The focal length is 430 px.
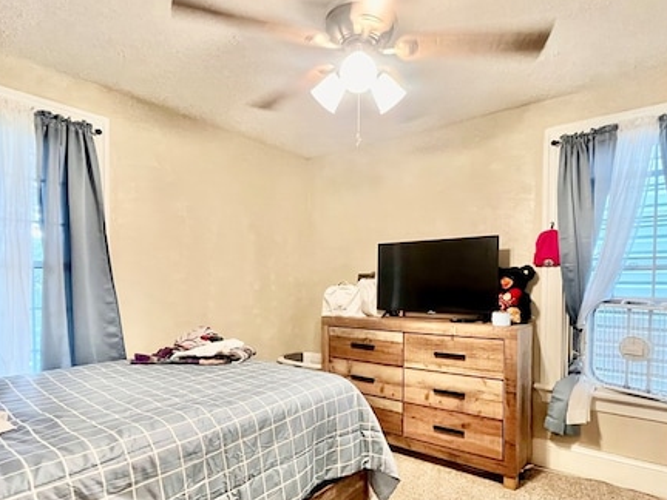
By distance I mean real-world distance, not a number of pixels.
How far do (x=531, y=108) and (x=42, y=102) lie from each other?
123 inches

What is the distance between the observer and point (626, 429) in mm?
2547

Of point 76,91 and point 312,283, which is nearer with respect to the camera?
point 76,91

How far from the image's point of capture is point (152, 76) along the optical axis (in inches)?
110

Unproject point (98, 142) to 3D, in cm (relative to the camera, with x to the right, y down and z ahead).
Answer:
(-153, -68, 291)

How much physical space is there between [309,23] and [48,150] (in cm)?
171

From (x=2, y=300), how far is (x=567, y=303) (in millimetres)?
3391

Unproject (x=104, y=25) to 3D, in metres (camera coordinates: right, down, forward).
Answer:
(-1.14, -1.10, 2.28)

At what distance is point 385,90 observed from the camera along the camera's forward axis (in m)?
2.20

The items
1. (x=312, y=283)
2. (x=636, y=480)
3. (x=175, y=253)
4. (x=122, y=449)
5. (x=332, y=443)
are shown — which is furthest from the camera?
(x=312, y=283)

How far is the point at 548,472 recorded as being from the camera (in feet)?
8.96

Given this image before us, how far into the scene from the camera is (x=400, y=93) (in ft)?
7.28

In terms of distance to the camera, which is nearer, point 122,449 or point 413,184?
point 122,449

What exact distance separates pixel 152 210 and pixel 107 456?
2.17 metres

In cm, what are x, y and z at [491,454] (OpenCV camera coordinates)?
(99, 129, 258)

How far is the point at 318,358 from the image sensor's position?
12.8 ft

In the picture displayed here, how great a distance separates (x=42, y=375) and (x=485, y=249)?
2749mm

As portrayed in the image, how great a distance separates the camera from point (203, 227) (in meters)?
3.47

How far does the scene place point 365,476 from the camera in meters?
2.17

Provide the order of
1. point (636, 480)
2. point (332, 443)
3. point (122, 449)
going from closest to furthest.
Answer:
point (122, 449) < point (332, 443) < point (636, 480)

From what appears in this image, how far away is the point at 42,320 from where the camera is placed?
99.7 inches

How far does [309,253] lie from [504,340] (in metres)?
2.22

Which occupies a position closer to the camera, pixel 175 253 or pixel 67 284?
pixel 67 284
